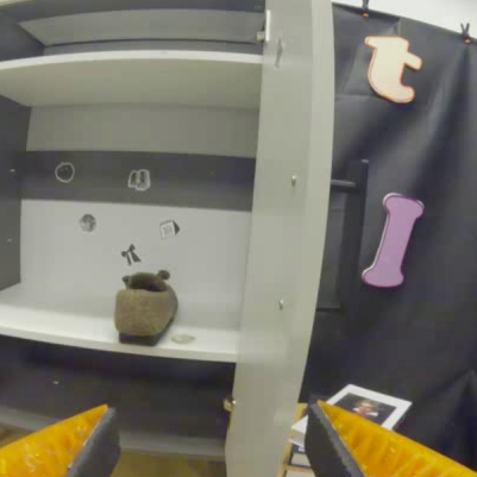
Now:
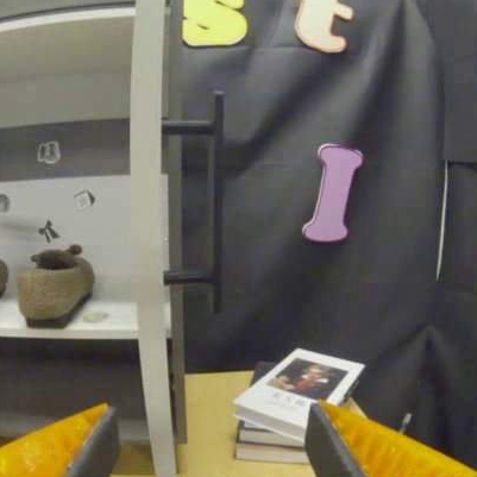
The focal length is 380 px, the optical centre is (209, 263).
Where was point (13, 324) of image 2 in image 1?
[106, 338]
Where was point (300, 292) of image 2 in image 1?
[356, 333]
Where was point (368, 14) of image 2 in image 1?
[435, 64]
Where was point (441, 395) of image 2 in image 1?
[473, 438]
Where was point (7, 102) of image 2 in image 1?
[102, 127]
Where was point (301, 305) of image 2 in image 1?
[356, 345]
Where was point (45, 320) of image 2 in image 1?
[138, 337]
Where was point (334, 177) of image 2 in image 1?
[396, 226]
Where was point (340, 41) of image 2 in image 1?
[409, 91]
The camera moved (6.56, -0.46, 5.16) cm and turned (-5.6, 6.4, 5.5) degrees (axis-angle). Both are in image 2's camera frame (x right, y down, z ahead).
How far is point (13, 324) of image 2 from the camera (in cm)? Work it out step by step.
Match in image 1: (106, 338)
Lens distortion: too large to triangulate
Estimated depth: about 46.1 cm
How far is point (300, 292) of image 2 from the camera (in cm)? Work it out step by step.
Match in image 1: (356, 333)
Lens distortion: too large to triangulate
Estimated depth: about 101.1 cm
